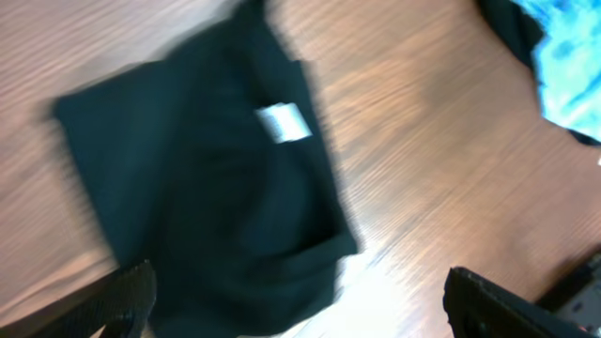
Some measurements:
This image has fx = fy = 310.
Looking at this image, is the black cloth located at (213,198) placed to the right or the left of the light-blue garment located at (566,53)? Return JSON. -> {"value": "left"}
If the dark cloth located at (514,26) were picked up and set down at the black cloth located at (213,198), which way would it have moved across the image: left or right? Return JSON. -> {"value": "left"}
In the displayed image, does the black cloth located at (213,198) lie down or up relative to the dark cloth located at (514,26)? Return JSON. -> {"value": "down"}
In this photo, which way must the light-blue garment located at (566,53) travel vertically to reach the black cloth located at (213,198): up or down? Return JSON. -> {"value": "down"}
